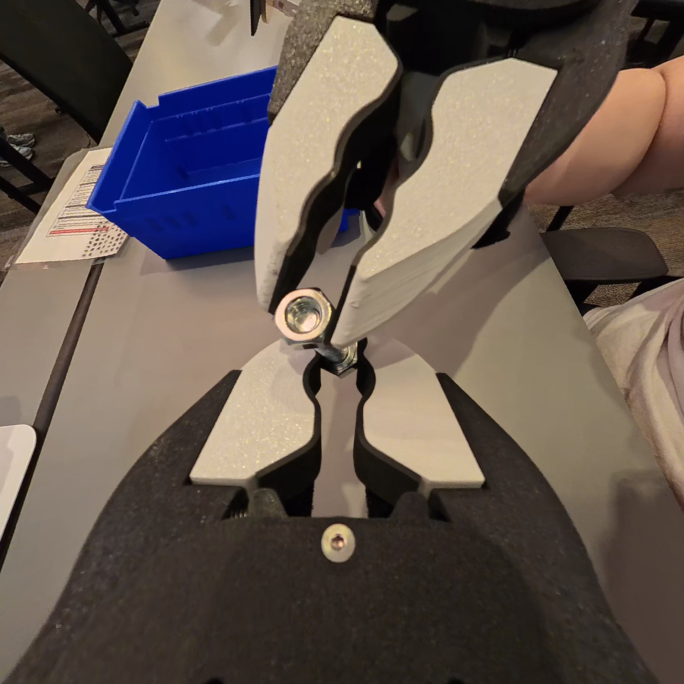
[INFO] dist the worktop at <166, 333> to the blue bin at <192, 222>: 13.7 centimetres
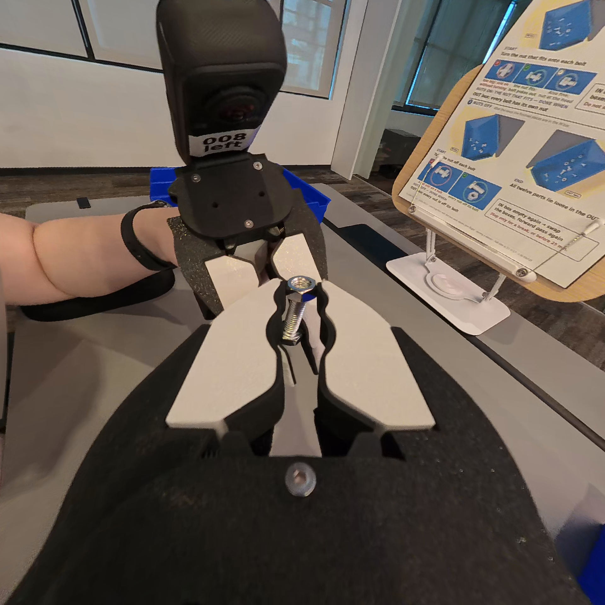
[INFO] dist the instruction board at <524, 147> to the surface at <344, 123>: 343.1 centimetres
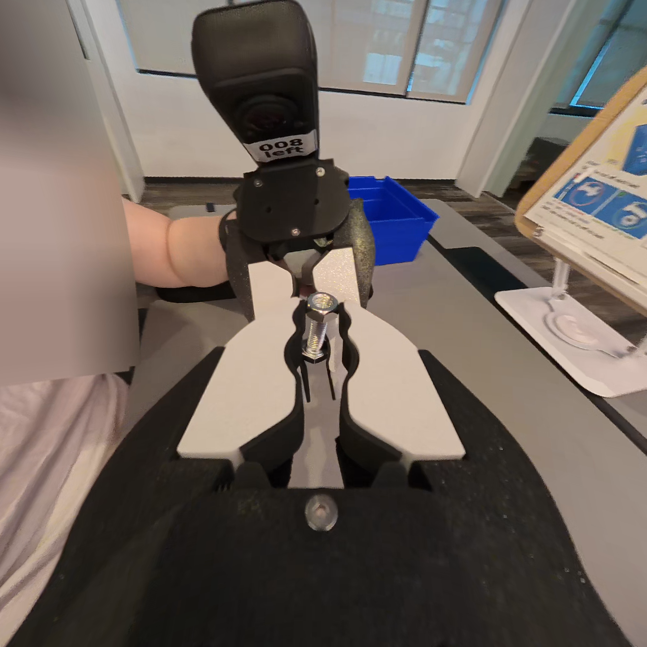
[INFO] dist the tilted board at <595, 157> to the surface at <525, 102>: 309.7 centimetres
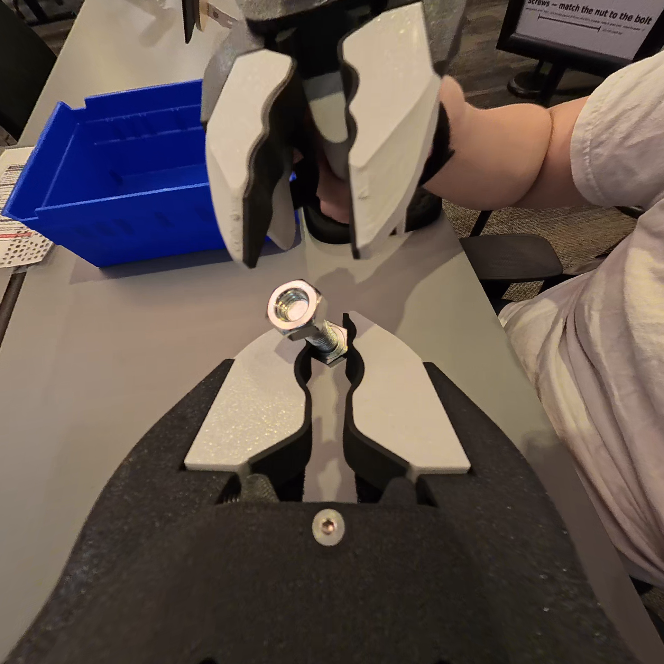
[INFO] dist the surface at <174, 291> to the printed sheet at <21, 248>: 26.1 centimetres
